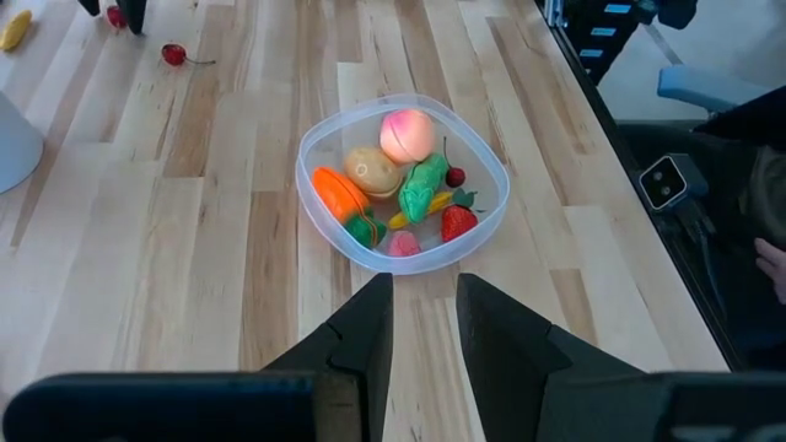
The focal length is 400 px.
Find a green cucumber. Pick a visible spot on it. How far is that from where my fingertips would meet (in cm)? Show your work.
Where the fingertips would meet: pixel (433, 294), depth: about 11.0 cm
Green cucumber: pixel (425, 188), depth: about 34.4 cm
Ahead = object depth - fingertip depth = 34.4 - 11.0 = 23.4 cm
Right of the fingertips: about 1.5 cm
Down from the fingertips: about -5.1 cm
Distance = sqrt(ahead^2 + right^2 + down^2) = sqrt(23.4^2 + 1.5^2 + (-5.1)^2) = 24.0 cm
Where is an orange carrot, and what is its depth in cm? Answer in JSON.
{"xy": [335, 193], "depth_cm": 33.7}
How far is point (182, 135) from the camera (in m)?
0.403
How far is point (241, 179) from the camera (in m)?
0.382
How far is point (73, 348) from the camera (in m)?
0.285
